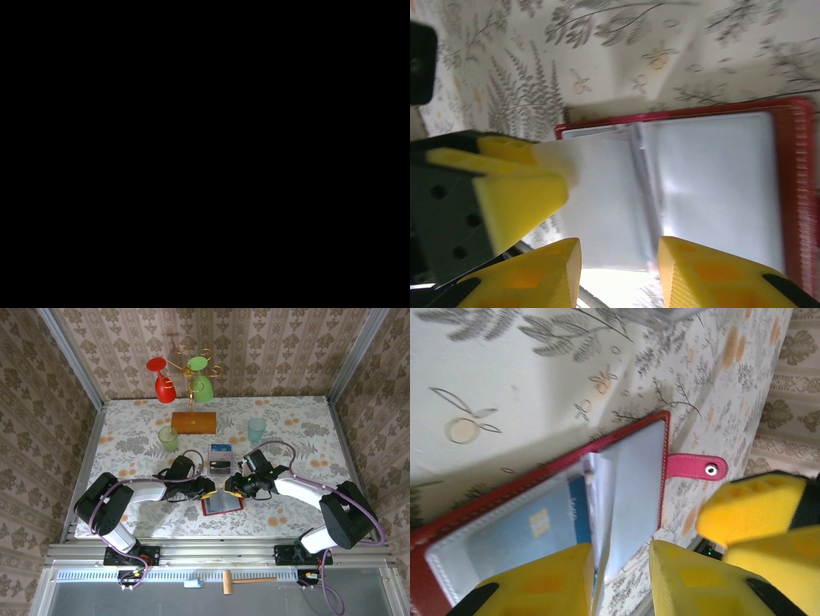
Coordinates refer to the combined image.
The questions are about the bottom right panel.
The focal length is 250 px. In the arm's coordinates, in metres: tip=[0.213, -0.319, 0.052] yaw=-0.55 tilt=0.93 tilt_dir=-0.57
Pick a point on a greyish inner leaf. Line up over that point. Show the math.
Greyish inner leaf: pixel (597, 500)
Spot straight below the gripper: (563, 521)
Gap right in the picture ≈ 0.023 m
Gap up in the picture ≈ -0.003 m
Picture right, in the arm's axes = (cos(yaw), sin(yaw)) = (cos(-0.55), sin(-0.55)) = (0.853, -0.523)
Picture up, in the arm's axes = (-sin(yaw), cos(yaw)) = (0.523, 0.853)
Move = gap right × picture right + gap up × picture up = 0.023 × (0.853, -0.523) + (-0.003) × (0.523, 0.853) = (0.018, -0.015) m
Target = tip + move = (0.213, -0.319) + (0.018, -0.015) = (0.231, -0.334) m
Distance to move = √(0.018² + (-0.015)²) = 0.023 m
Already lined up (within 0.02 m)? 0.023 ≥ 0.02, so no
